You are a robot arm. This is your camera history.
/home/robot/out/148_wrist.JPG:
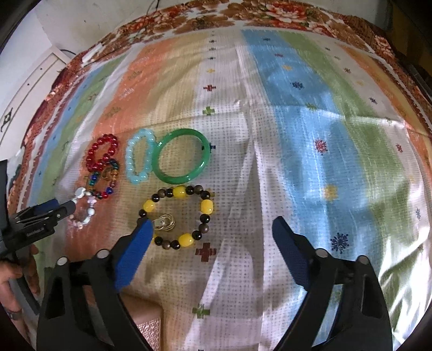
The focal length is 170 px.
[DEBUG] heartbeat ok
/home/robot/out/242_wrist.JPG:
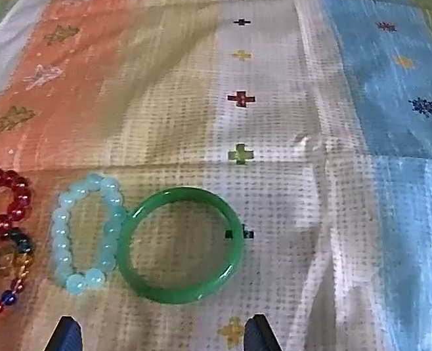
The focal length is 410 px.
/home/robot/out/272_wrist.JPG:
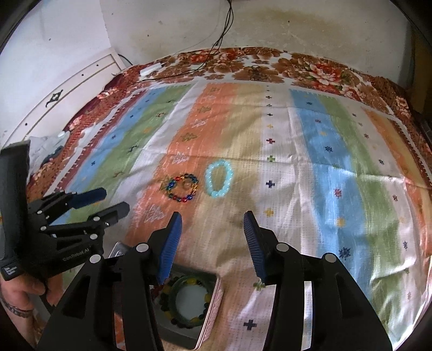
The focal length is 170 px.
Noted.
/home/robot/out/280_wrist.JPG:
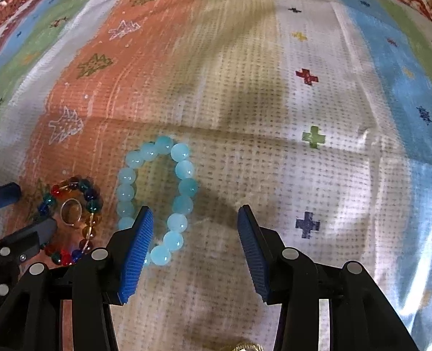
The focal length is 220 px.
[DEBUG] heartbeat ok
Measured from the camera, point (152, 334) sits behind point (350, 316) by 5.4 cm.
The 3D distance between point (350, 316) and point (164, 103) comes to 16.1 cm.
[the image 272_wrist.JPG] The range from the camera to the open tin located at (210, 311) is 12.0 cm.
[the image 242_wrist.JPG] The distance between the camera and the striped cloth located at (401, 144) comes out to 25.8 cm.
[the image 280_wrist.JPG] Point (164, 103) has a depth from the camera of 15.1 cm.
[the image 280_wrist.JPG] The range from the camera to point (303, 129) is 14.0 cm.
